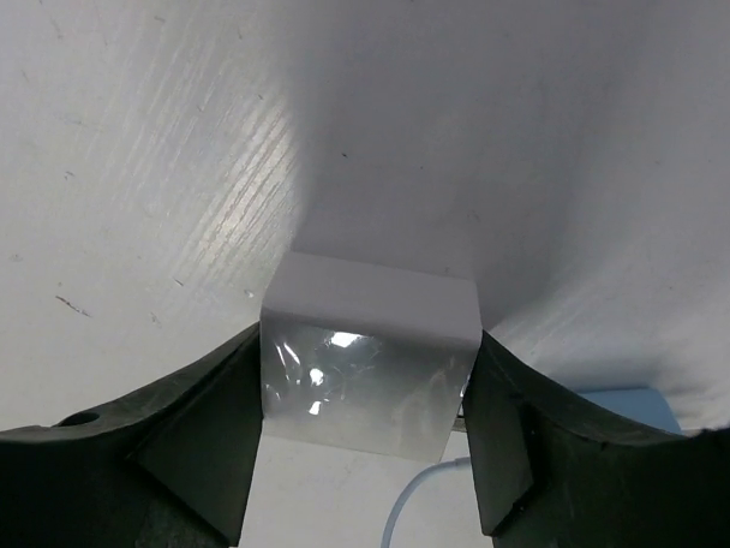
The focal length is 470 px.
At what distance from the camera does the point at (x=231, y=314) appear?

It's roughly 156 mm from the lens.

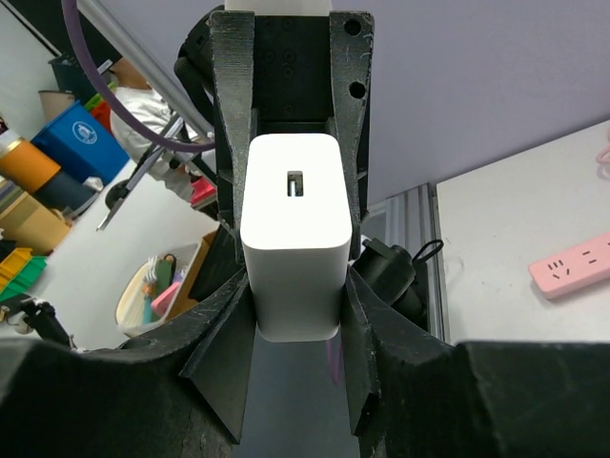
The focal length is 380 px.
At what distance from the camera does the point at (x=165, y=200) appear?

It's roughly 1981 mm from the lens.

